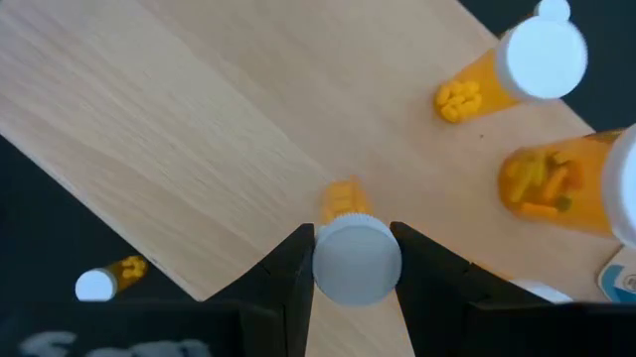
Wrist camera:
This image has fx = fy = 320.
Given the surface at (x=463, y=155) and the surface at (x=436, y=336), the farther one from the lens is the surface at (x=463, y=155).
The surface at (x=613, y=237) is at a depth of eleven centimetres.
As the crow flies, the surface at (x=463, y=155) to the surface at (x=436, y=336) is eleven centimetres.
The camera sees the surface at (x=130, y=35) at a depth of fifteen centimetres.
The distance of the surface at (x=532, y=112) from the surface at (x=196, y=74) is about seventeen centimetres.
